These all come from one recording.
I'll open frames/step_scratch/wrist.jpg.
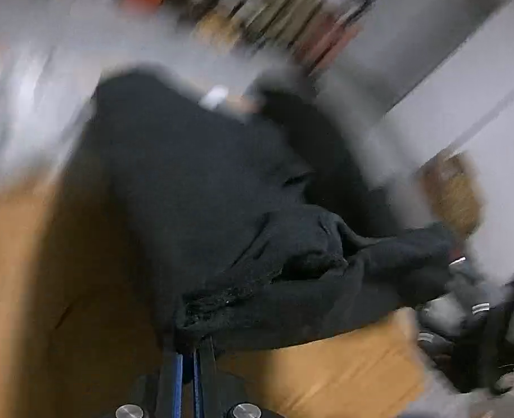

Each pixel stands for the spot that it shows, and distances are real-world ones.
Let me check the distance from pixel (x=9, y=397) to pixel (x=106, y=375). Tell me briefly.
My estimate is 3.8in.
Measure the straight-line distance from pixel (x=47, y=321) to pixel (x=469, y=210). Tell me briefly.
I get 138.1in.
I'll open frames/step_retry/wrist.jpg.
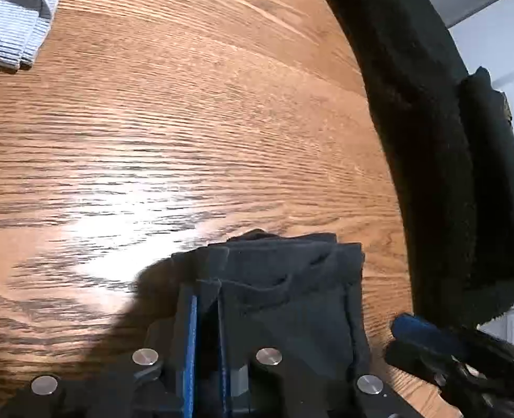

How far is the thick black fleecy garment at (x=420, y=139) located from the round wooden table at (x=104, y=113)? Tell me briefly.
About 11.0in, straight-line.
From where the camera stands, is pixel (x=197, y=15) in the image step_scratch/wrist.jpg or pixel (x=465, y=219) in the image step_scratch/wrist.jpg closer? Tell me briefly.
I'd say pixel (x=197, y=15) in the image step_scratch/wrist.jpg.
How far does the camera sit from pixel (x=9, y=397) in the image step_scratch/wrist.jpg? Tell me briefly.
Somewhere near 8.1in.
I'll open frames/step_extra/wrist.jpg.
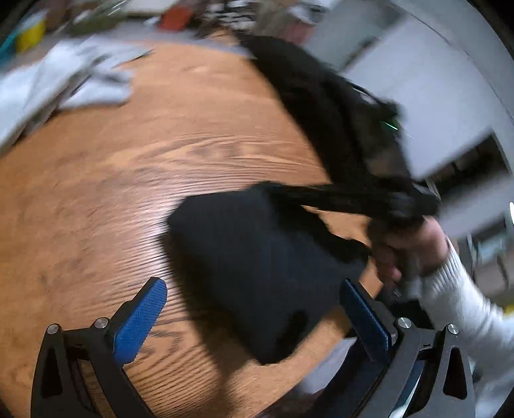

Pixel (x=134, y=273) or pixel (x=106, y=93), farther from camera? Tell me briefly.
Pixel (x=106, y=93) lies farther out.
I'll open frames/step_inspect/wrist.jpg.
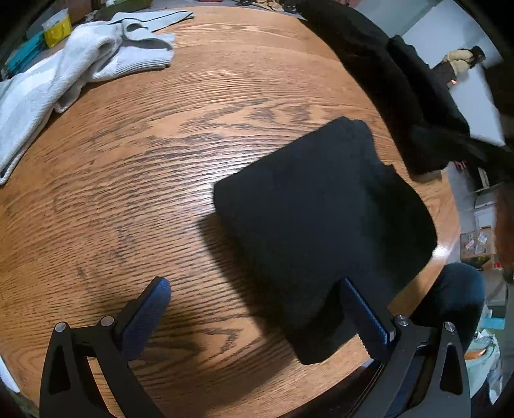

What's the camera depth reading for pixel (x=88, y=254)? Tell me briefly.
That's 4.9in.
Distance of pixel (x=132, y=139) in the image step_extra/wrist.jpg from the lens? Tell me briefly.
I'd estimate 7.6in.
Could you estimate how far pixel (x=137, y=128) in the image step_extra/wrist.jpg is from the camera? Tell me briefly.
Depth: 7.9in.
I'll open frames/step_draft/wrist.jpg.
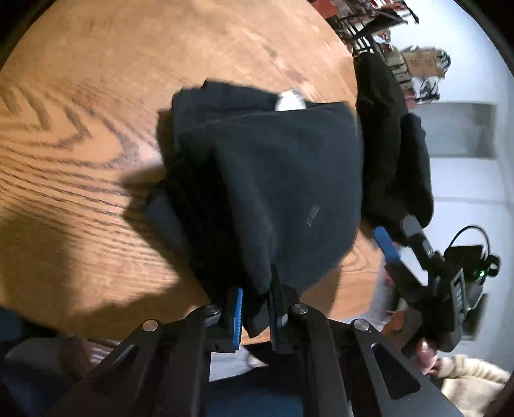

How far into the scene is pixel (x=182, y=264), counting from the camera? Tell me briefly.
Roughly 5.3in.
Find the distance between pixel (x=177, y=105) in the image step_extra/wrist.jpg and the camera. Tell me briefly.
Approximately 9.8in.
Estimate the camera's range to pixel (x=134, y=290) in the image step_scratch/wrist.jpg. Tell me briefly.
It's 13.5in away.
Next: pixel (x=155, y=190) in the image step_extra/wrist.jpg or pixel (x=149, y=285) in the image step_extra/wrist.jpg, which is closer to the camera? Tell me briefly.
Closer: pixel (x=149, y=285) in the image step_extra/wrist.jpg
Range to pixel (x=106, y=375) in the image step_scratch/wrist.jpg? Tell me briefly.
Depth: 10.8in.
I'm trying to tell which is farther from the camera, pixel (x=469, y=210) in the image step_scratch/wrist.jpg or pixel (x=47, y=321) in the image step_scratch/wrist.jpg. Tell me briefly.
Probably pixel (x=469, y=210) in the image step_scratch/wrist.jpg.
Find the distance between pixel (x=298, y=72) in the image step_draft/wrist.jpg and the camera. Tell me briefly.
Somewhere near 8.2in.
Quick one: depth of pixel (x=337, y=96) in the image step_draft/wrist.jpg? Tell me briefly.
It's about 11.0in away.
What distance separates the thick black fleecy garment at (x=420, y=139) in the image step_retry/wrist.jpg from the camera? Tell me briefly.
I'd estimate 11.3in.
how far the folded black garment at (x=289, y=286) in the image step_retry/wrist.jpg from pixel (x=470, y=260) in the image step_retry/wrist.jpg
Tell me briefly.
Around 8.6in, point to point.
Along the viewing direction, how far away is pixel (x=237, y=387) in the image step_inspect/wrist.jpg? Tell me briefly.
Somewhere near 5.3in.
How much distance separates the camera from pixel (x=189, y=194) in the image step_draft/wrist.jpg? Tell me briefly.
Estimated at 4.6in.
